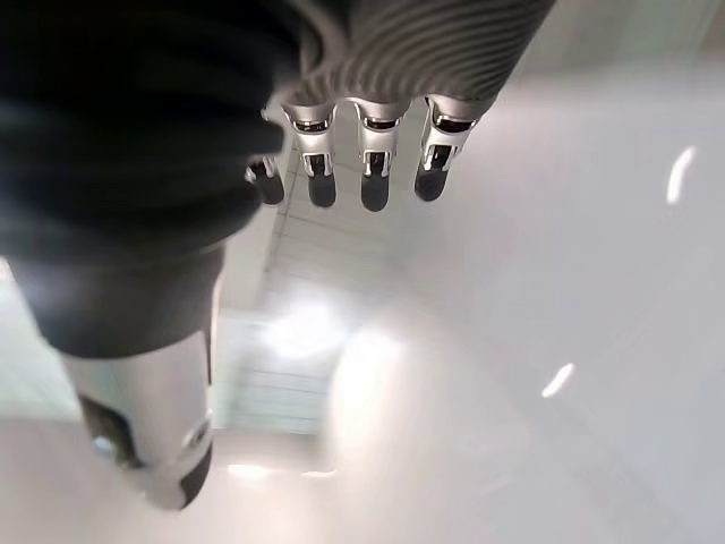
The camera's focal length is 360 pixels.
From where this photo was taken, how far away is the spot at [381, 60]?

The spot at [381, 60] sits about 6.2cm away.

For this image, is the spot at [383, 125] less than 8cm away from the camera? (yes/no)

No.

The spot at [187, 474]: how much farther than the spot at [35, 279]?

Approximately 2.4cm.

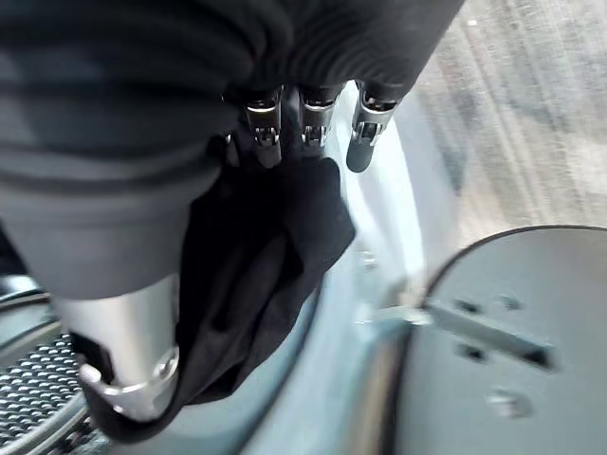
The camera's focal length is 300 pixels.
From where this photo was taken, how far away is the spot at [266, 317]?

The spot at [266, 317] sits about 15.9cm away.

For this image, is the spot at [574, 325] less than 8.5cm away from the camera? (yes/no)

No.

The spot at [370, 113]: how much farther than the spot at [75, 258]?

Approximately 6.9cm.

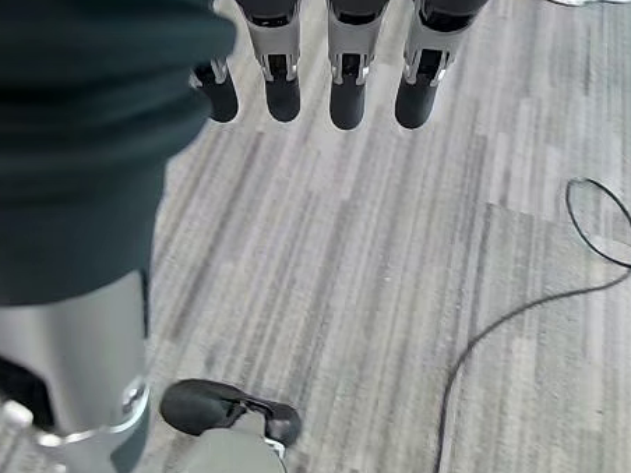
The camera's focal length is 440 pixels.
From where this photo was taken, how far away is the spot at [279, 43]?

The spot at [279, 43] sits about 13.7cm away.

For this image, is the spot at [451, 373] less than 30cm away from the camera? (yes/no)

No.

The spot at [623, 449]: how much farther than the spot at [161, 180]?

Approximately 56.5cm.

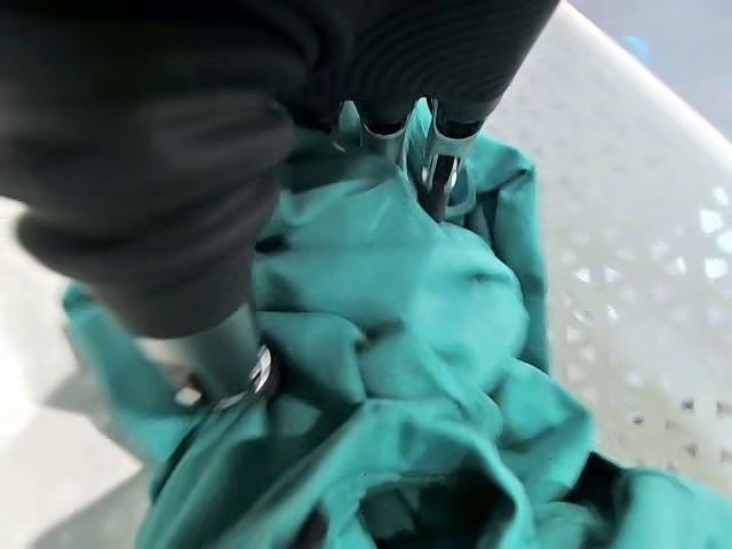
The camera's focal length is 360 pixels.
From where this photo was taken, how far away is the spot at [566, 412]?

The spot at [566, 412] sits about 12.2cm away.

For this image, is the spot at [275, 192] less than 14cm away from the camera? (yes/no)

Yes.

